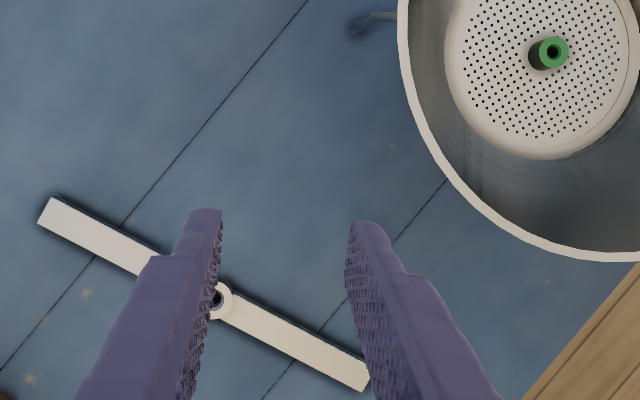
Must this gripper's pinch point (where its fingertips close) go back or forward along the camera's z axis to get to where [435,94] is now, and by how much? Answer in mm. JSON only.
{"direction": "forward", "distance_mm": 92}

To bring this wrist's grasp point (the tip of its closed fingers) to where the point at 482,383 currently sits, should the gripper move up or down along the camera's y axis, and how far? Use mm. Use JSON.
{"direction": "down", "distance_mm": 20}

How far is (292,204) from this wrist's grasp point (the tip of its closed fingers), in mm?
190

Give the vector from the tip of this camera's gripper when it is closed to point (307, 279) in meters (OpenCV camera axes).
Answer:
(0.004, 0.038, 0.195)

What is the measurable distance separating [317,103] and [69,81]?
16.0 centimetres

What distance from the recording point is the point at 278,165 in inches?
15.46

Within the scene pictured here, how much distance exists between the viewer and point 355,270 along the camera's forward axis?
18.6 centimetres

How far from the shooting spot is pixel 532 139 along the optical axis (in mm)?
356

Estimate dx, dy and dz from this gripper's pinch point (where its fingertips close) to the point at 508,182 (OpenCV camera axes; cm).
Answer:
(11.3, -2.6, 10.4)

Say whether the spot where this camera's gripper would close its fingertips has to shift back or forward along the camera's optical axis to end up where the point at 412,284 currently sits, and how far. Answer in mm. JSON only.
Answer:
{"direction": "back", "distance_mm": 51}

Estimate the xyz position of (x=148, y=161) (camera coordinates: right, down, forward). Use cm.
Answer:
(-11.3, -2.5, 38.4)

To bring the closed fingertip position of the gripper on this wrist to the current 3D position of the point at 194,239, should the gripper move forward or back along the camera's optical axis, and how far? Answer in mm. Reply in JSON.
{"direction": "back", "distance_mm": 38}

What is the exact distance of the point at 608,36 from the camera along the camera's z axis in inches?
13.96

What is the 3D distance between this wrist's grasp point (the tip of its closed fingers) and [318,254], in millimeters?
196

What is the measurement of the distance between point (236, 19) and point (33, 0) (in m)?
0.13

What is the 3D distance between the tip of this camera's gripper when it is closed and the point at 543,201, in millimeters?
166

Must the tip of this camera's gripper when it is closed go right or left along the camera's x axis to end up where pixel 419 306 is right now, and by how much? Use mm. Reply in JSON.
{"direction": "right", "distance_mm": 37}

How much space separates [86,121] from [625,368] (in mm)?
1324

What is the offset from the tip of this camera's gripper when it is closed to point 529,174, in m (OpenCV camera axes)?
(0.132, -0.031, 0.125)

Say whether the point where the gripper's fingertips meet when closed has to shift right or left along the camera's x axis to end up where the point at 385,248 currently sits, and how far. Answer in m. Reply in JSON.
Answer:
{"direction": "right", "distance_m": 0.033}
